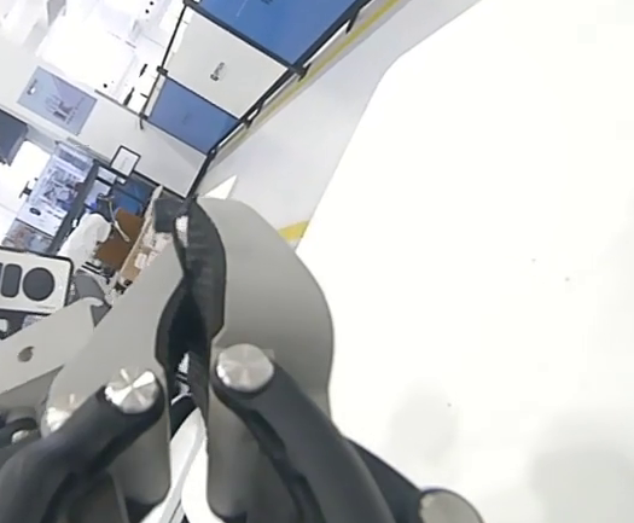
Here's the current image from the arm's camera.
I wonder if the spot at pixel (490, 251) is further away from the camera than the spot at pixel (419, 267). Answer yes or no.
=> No
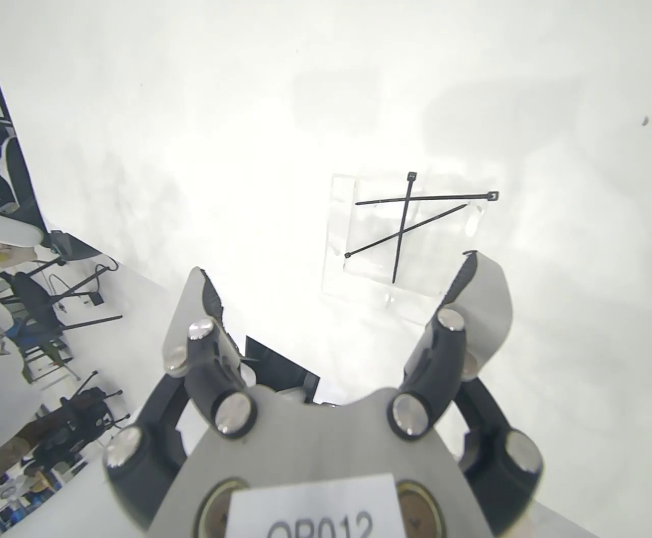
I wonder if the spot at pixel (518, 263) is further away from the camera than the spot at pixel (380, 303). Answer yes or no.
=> No
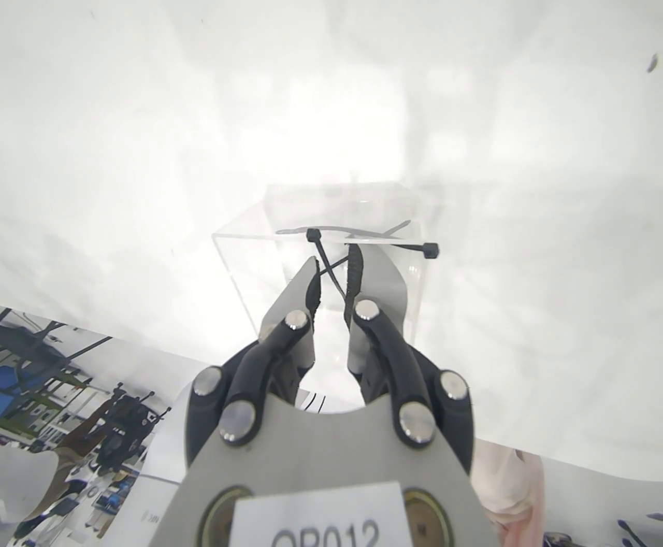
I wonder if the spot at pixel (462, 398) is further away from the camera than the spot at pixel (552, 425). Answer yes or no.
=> No
